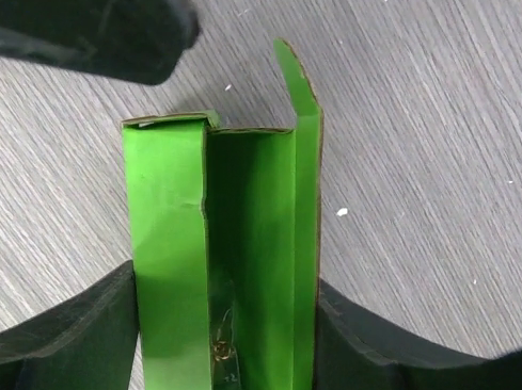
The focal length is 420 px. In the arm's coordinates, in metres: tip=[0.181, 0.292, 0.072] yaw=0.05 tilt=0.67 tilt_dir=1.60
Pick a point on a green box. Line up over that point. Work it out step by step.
Green box: pixel (223, 201)
Going straight down, the gripper lands at: (215, 273)
Offset right in the picture: about 0.004 m
Offset up in the picture: about 0.019 m
Picture right, in the arm's axes = (cos(yaw), sin(yaw)) = (cos(0.05), sin(0.05)) = (0.999, 0.050)
Picture up, in the arm's axes = (-sin(yaw), cos(yaw)) = (-0.050, 0.999)
Move = offset right * picture right + offset up * picture up = 0.004 * (0.999, 0.050) + 0.019 * (-0.050, 0.999) = (0.003, 0.019) m
Target = tip + move = (0.181, 0.292) + (0.003, 0.019) = (0.184, 0.311) m
Distance to move = sqrt(0.003^2 + 0.019^2) = 0.019 m
Lined up before the move (within 0.02 m)? 0.019 < 0.02, so yes
